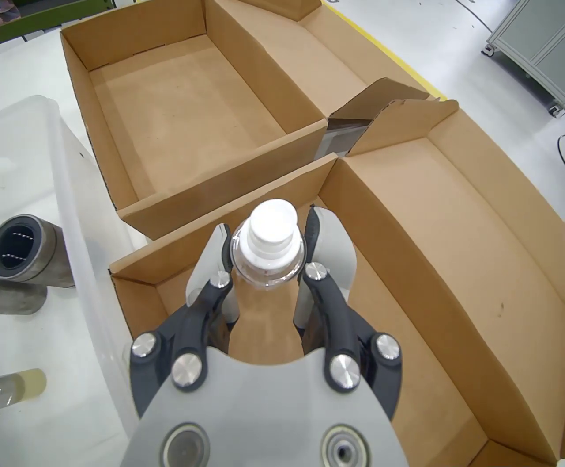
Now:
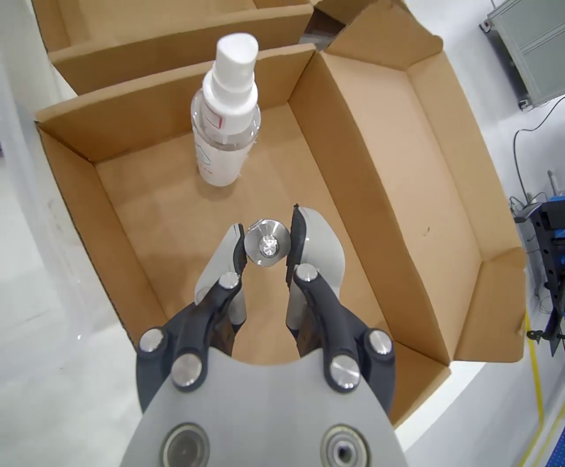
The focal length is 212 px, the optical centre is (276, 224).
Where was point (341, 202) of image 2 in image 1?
[392, 285]
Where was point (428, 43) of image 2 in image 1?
[444, 108]
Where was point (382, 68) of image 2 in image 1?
[403, 144]
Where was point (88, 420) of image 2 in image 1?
out of view
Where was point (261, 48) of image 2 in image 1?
[288, 160]
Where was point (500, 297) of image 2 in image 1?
out of view
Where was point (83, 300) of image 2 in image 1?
hidden
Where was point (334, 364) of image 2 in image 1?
on the gripper
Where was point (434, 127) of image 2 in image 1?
[472, 181]
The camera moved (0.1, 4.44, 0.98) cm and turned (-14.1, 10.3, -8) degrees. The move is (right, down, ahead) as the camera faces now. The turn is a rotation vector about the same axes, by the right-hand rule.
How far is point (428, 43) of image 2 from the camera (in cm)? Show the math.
In image 1: (444, 108)
Lens distortion: too large to triangulate
Estimated depth ≈ 24.1 cm
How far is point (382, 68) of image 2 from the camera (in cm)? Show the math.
In image 1: (403, 144)
Lens distortion: too large to triangulate
Estimated depth ≈ 23.6 cm
